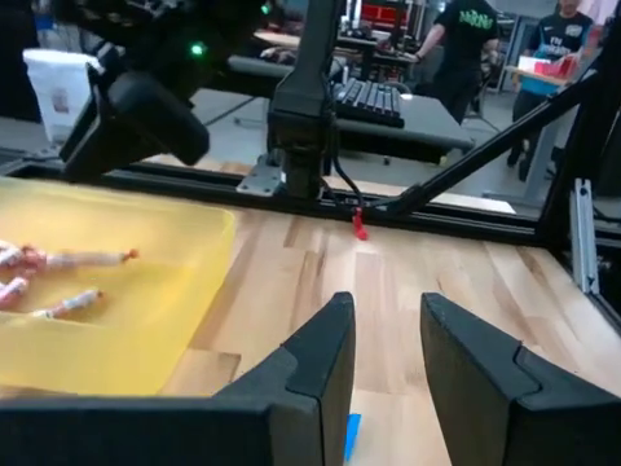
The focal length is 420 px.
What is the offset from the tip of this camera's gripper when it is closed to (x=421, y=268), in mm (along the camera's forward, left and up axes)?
(370, -109, -21)

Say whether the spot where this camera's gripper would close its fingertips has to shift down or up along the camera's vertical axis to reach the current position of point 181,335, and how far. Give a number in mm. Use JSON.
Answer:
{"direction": "down", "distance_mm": 55}

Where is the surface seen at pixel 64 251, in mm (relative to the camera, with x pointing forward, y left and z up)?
(443, 246, -19)

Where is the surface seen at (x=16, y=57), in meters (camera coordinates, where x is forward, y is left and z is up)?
(3.501, 2.291, 1.373)

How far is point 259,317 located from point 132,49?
22.8cm

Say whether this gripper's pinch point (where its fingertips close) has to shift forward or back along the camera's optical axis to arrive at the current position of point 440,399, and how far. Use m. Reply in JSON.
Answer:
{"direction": "back", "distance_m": 0.022}

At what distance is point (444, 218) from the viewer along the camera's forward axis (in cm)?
58.1

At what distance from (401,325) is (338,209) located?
0.23m

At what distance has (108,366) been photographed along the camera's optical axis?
0.973ft

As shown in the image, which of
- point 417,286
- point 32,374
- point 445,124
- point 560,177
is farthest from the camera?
point 445,124

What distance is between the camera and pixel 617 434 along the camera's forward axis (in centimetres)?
3.6

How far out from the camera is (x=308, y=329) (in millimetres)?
83

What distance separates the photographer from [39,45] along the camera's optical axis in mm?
3475

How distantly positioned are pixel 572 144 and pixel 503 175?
3.22 m

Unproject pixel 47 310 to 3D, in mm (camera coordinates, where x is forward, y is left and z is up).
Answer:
(347, 205, -61)

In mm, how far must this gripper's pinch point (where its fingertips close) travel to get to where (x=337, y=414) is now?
39

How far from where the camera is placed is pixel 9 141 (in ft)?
10.61

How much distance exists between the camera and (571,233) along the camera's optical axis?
20.35 inches

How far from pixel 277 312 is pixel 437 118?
2.624 ft

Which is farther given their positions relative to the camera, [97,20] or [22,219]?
[22,219]

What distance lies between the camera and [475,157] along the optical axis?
0.52 m

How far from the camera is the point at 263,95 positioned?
87.9 cm

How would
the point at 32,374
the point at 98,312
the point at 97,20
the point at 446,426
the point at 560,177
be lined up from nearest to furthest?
the point at 446,426, the point at 97,20, the point at 32,374, the point at 98,312, the point at 560,177

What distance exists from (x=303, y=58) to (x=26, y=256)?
1.177 feet

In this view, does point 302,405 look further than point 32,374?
No

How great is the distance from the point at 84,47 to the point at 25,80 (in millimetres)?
866

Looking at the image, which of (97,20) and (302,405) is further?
(97,20)
